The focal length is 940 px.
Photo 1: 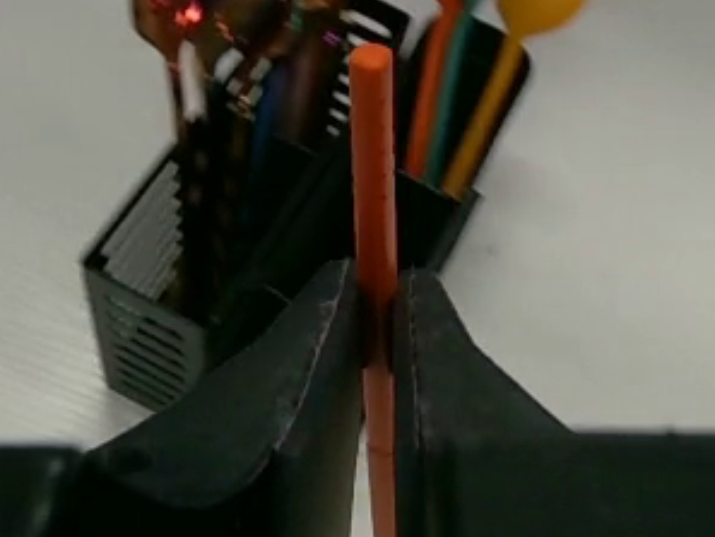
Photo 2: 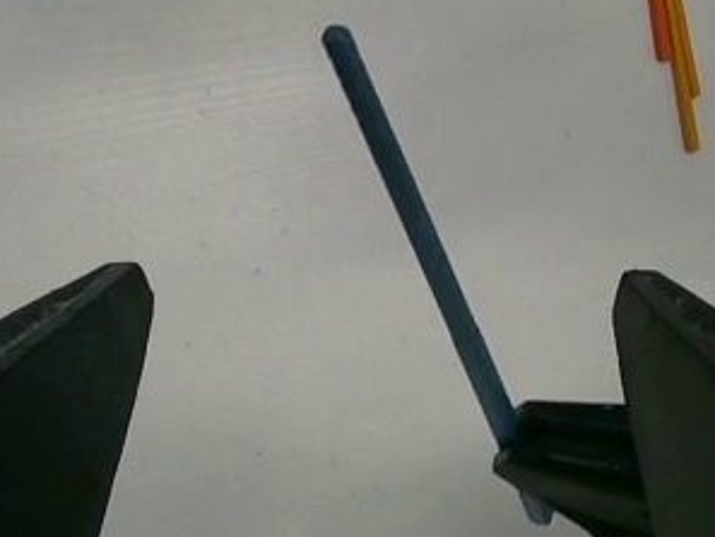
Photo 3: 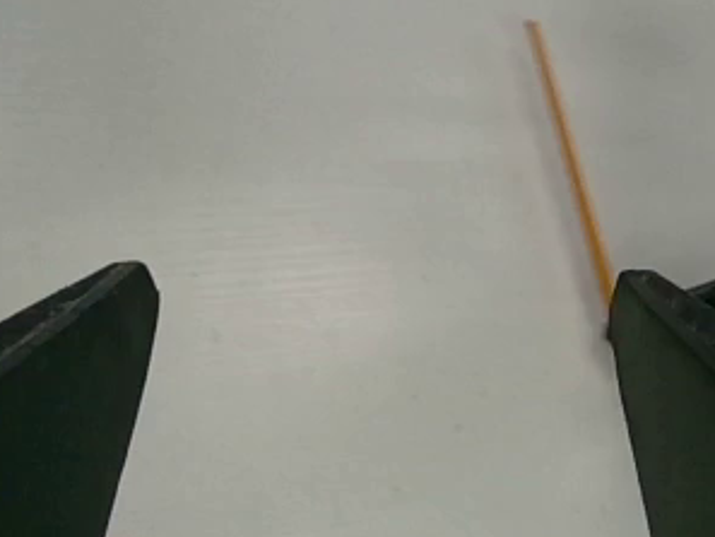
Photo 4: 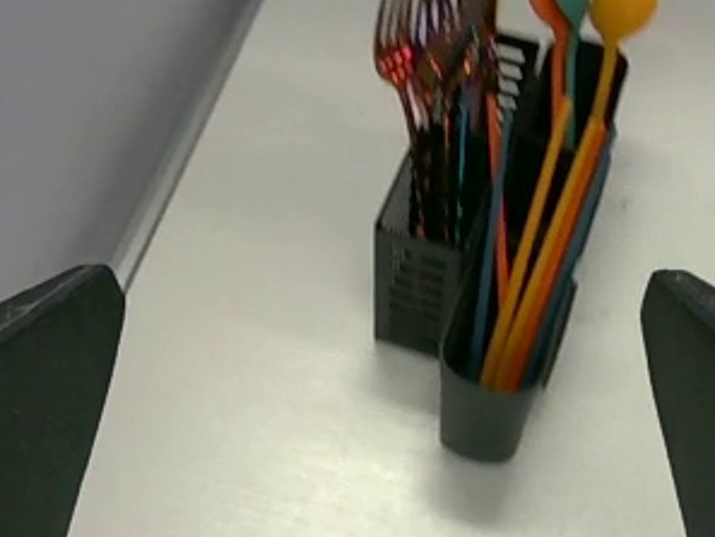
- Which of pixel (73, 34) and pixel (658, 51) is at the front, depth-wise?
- pixel (73, 34)
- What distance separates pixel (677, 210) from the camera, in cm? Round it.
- about 60 cm
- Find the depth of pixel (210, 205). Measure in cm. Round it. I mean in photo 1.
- about 34 cm
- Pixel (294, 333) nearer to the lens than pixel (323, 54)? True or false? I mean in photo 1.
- true
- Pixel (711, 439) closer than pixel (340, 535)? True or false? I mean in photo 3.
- true
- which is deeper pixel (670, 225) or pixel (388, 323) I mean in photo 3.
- pixel (670, 225)
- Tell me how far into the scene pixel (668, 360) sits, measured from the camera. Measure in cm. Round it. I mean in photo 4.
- about 14 cm
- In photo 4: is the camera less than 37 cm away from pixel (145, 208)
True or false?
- false
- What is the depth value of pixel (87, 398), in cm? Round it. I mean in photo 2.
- about 13 cm
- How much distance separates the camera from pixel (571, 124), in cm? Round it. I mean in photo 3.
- about 47 cm
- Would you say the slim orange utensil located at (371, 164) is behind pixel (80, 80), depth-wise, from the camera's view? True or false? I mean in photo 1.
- false
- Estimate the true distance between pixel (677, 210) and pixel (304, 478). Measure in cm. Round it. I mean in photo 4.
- about 29 cm
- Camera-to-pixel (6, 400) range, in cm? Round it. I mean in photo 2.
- about 10 cm
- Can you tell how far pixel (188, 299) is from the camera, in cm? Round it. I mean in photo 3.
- about 37 cm
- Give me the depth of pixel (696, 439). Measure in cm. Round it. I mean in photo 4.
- about 12 cm
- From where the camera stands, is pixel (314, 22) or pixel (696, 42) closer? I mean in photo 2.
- pixel (314, 22)
